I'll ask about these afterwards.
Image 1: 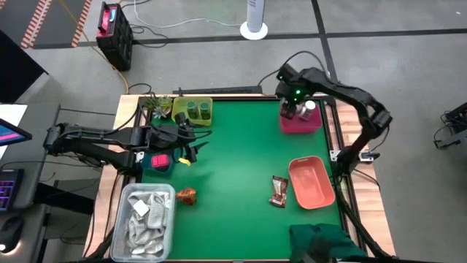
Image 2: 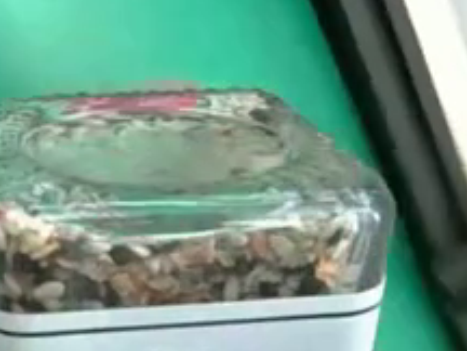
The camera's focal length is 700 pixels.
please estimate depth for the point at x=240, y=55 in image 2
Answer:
238 mm
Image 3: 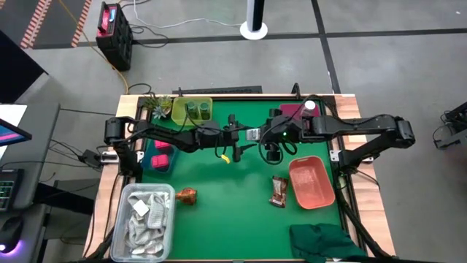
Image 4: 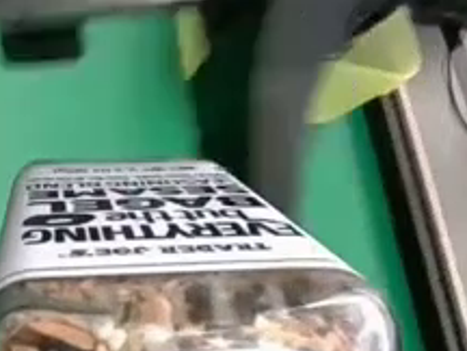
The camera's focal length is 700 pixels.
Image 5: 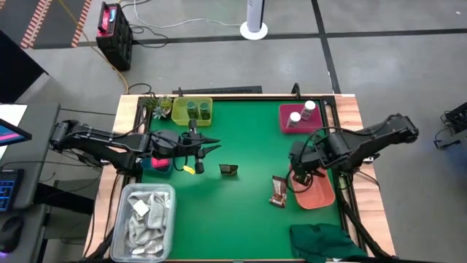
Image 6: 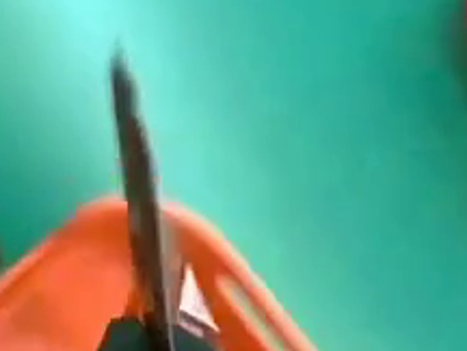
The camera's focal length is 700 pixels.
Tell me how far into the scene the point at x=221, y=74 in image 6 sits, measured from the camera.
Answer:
304 mm
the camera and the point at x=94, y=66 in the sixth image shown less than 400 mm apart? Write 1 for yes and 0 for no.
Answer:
1
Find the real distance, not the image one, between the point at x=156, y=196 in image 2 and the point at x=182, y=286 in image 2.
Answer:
9 mm
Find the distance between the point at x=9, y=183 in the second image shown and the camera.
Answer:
66 mm
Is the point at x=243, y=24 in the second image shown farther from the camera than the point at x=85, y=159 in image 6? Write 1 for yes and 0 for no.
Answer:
0
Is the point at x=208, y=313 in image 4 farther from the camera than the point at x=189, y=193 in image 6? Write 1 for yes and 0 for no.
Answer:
0
